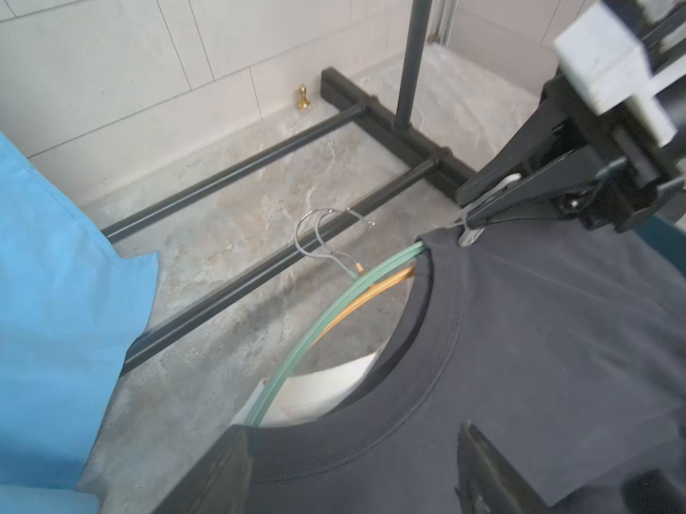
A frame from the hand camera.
### Q: how far are the fingertips from the white plastic clothespin at 472,236?
Approximately 197 millimetres.

### How far should you strafe to line up with the dark grey cotton t-shirt at 581,347?
147 millimetres right.

### Forward gap along the gripper's axis between gripper tips and the dark grey cotton t-shirt at 581,347?
Approximately 98 millimetres.

